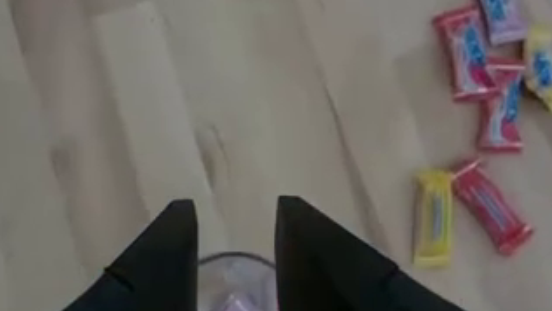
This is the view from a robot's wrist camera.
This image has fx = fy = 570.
the surface at (x=474, y=137) camera range - 39.6 centimetres
the surface at (x=84, y=116) distance from viewpoint - 35.3 centimetres
the surface at (x=163, y=65) depth from viewpoint - 36.4 centimetres
distance camera to the surface at (x=476, y=228) - 39.0 centimetres
depth of the surface at (x=208, y=34) - 37.1 centimetres
depth of the surface at (x=437, y=221) - 37.6 centimetres
the surface at (x=151, y=285) distance to camera - 7.0 centimetres
